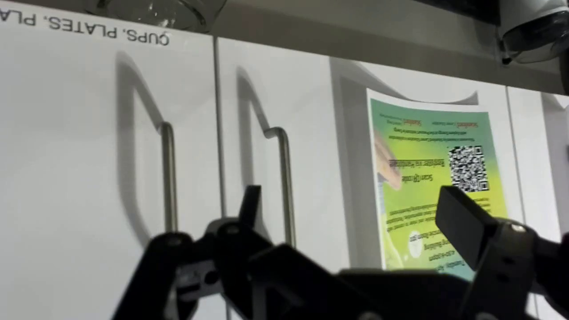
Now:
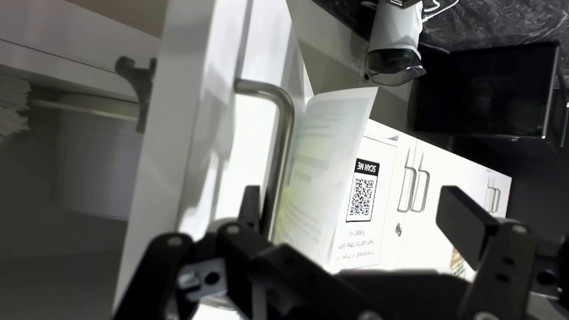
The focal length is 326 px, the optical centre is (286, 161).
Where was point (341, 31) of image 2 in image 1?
[463, 23]
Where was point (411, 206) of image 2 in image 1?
out of view
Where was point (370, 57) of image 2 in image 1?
[508, 37]
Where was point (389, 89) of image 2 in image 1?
[531, 67]
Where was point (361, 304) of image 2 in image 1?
on the gripper
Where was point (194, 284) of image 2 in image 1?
on the gripper
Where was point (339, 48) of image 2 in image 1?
[466, 41]
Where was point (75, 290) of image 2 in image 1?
out of view
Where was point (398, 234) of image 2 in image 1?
out of view
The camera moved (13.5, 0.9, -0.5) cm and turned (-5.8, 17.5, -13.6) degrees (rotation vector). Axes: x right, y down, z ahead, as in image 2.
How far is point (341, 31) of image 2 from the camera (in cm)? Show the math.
Match in image 1: (463, 23)
Lens distortion: small
Corrected for the turn = (463, 23) rotated by (5.8, -17.5, 13.6) degrees = (382, 33)
Parallax in x = 382 - 341 = 41 px
Pixels from centre = 382 - 286 = 96 px
Depth = (focal length · move right - pixels from centre · move ahead) / parallax = (326 · 13.5 - 96 · (-0.5)) / 41 = (4401 - (-48)) / 41 = 4449 / 41 = 108.5 cm
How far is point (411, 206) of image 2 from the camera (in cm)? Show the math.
Match in image 1: out of view, so can't triangulate
Depth by eye ≈ 81.8 cm
